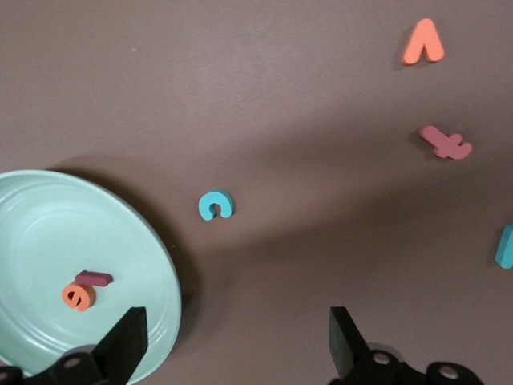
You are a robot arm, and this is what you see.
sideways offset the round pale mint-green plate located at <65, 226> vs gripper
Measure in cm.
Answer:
14.8cm left
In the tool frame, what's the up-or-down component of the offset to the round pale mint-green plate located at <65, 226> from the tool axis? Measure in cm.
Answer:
3.0cm up
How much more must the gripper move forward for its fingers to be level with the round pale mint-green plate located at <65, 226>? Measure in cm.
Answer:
9.0cm
